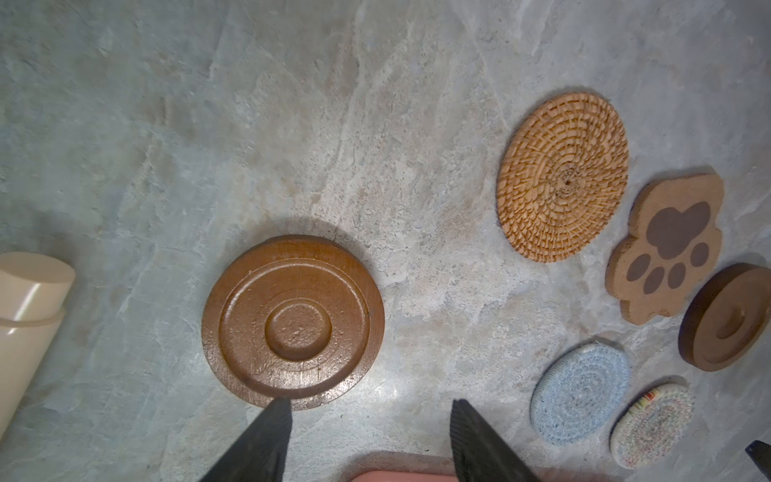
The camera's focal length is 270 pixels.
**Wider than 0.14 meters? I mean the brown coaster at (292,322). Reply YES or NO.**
NO

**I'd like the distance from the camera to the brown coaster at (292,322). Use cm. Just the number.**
17.4

